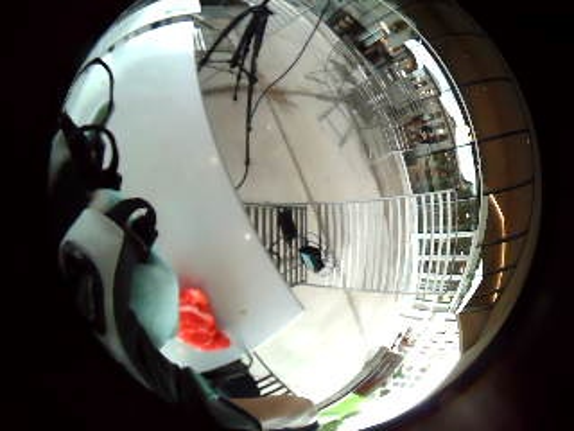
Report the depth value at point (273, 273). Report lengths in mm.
248 millimeters.
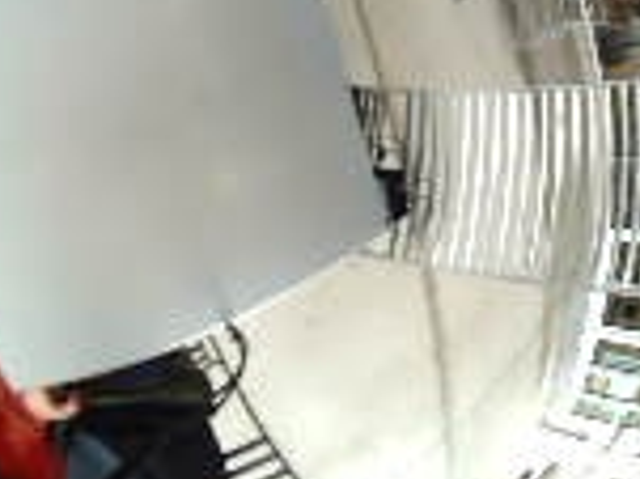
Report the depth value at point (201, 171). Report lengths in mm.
333 millimeters.
